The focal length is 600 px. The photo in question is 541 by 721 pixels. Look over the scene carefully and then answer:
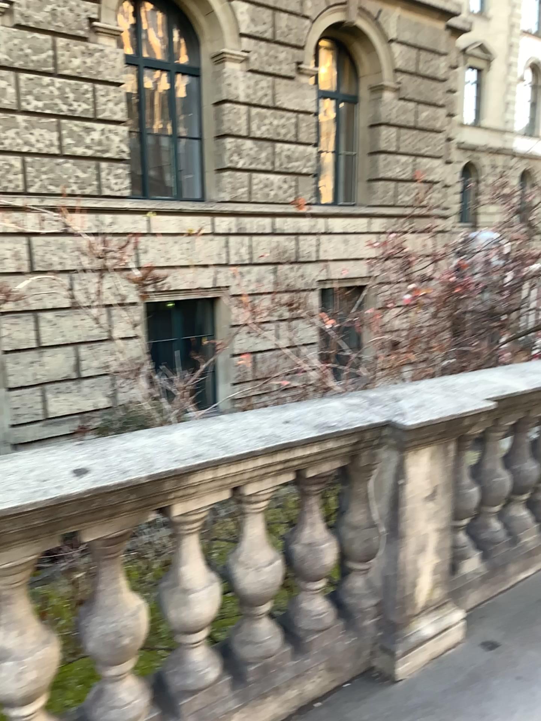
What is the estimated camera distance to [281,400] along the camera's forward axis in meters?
2.50

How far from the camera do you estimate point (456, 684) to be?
89.0 inches

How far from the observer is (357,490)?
2.30 m

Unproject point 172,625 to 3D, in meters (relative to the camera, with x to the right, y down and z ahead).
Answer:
(-0.30, 0.84, 1.83)

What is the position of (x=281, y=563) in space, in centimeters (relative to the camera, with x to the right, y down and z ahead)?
(4, 75, 212)

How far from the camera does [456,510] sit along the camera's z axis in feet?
9.10

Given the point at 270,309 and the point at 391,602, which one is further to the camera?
the point at 270,309

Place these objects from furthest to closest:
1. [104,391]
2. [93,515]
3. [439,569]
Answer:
[104,391] > [439,569] > [93,515]

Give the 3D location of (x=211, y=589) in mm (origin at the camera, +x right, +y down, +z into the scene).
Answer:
(-183, 747, 1883)

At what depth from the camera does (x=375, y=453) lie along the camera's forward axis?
2195 millimetres

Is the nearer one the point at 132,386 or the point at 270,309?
the point at 132,386

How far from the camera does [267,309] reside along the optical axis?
3273 mm

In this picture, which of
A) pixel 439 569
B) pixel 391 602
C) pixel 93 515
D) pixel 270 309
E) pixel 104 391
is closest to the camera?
pixel 93 515

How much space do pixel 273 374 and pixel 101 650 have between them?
1.51m

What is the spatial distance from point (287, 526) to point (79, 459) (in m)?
0.93

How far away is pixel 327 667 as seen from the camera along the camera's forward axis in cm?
217

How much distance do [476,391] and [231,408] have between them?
0.98m

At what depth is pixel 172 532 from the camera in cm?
184

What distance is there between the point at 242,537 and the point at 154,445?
1.77 ft

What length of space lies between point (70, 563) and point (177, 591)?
1.93ft

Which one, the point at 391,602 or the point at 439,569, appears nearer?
the point at 391,602

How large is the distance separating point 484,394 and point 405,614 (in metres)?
0.91

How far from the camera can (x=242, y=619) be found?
6.73 ft
